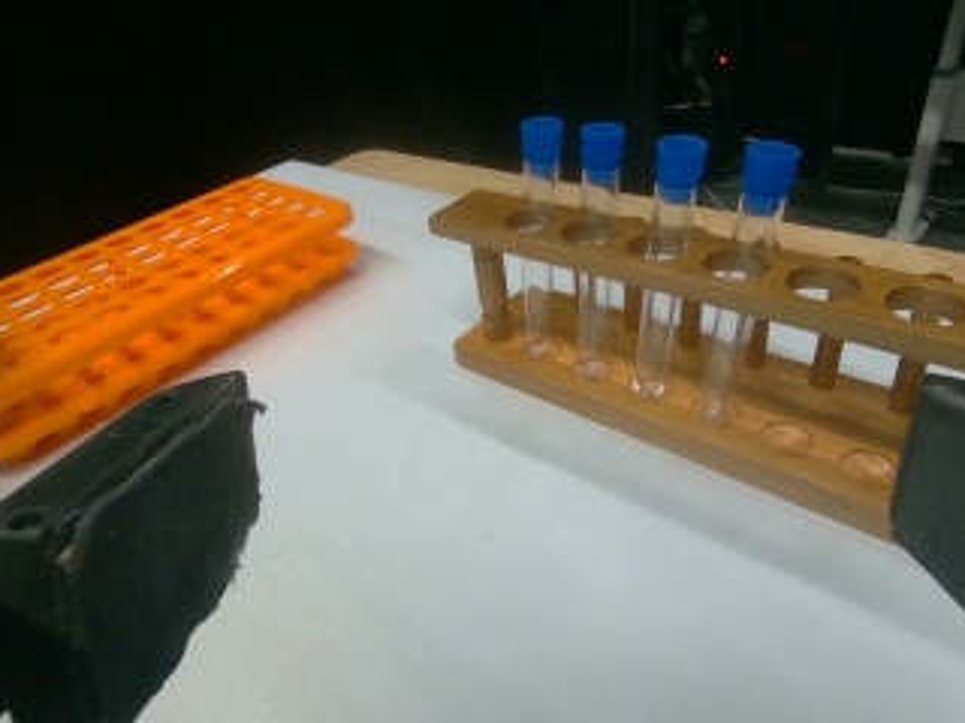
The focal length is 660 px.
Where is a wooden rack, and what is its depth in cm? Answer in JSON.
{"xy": [809, 444], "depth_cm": 25.2}
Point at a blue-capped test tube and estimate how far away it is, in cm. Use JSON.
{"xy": [683, 149], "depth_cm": 21.8}
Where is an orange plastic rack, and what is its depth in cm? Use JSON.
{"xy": [101, 320], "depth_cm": 33.9}
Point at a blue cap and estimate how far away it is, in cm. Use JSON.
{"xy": [541, 128], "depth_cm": 25.6}
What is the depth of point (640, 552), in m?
0.24
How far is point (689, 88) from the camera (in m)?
1.80
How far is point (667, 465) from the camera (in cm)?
27.2
